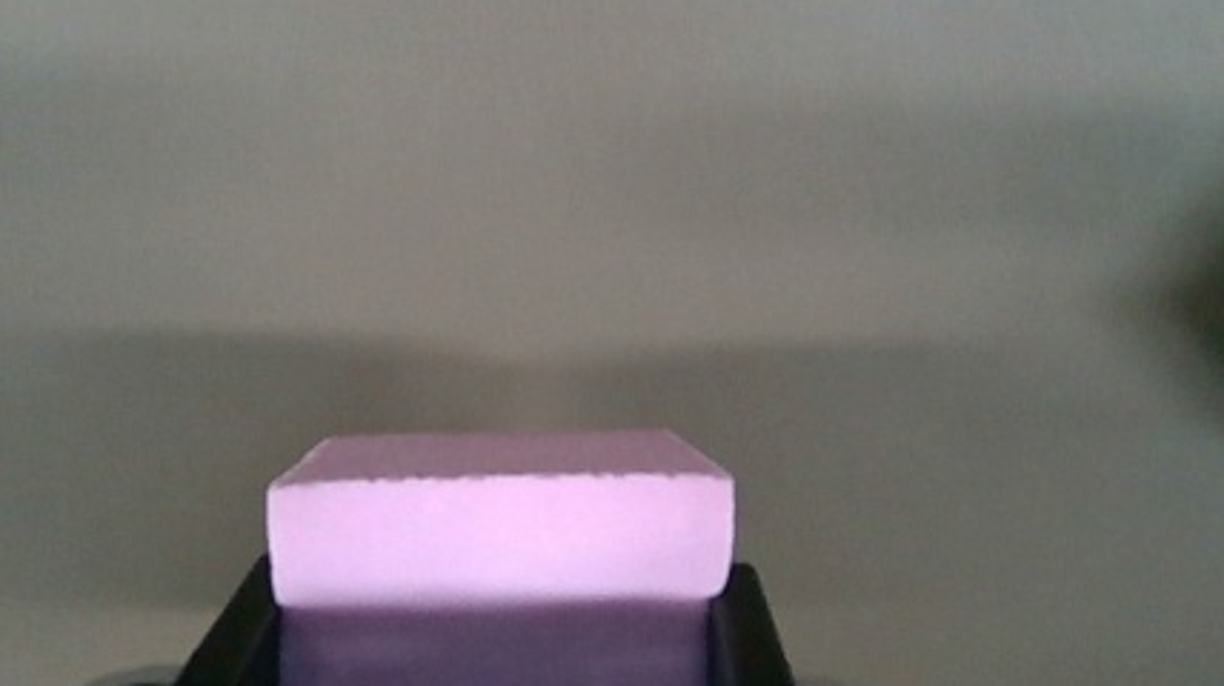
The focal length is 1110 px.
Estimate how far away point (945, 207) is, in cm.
26.4
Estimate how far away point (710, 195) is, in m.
0.259
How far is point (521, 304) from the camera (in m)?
0.261
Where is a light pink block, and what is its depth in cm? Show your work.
Pixel: (493, 595)
Opposite edges: (284, 667), (704, 667)
Span in pixels = 704 - 284 = 420 px
True span ≈ 5.2 cm
Depth = focal length * true span / span in pixels = 1110 * 5.2 / 420 = 13.7 cm
